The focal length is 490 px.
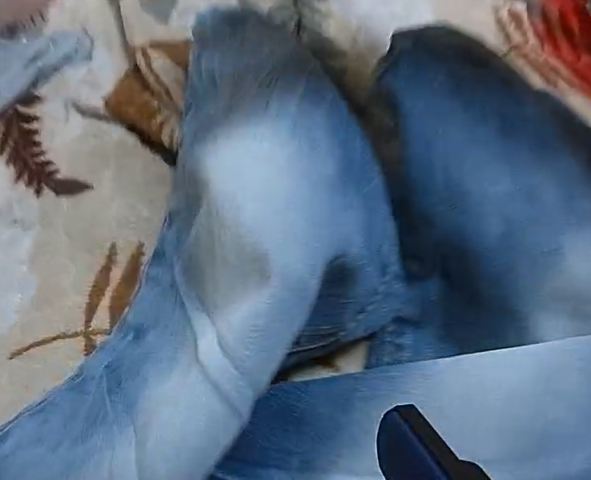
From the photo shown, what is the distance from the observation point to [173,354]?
0.140m

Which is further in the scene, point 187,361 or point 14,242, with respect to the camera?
point 14,242

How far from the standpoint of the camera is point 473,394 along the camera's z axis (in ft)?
0.506

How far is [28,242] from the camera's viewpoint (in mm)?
251

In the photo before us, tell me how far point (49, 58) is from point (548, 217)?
0.370 metres

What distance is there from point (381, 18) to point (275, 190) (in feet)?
0.776

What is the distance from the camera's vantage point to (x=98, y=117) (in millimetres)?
303

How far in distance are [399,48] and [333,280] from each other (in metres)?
0.114

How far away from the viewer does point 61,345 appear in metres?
0.214

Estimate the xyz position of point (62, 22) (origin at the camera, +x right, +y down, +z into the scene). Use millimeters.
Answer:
(-209, -213, 397)

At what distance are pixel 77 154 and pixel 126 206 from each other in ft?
0.211

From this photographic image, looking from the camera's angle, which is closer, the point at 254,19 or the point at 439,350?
the point at 439,350

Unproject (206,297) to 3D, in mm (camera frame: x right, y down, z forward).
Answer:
(-27, 18, 148)

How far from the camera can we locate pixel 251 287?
0.141 meters

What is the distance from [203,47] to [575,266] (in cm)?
21.6

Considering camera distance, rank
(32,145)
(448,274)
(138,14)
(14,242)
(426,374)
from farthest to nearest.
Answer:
1. (138,14)
2. (32,145)
3. (14,242)
4. (448,274)
5. (426,374)

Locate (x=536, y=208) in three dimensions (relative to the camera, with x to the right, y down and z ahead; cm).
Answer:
(9.6, -1.3, 17.7)

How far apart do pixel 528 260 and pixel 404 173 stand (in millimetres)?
58

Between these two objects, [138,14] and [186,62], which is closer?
[186,62]

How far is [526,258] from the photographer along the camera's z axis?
0.173 meters

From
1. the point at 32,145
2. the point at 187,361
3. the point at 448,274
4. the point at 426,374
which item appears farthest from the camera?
the point at 32,145

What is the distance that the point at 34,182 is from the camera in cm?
27.6

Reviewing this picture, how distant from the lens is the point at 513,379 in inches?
6.04
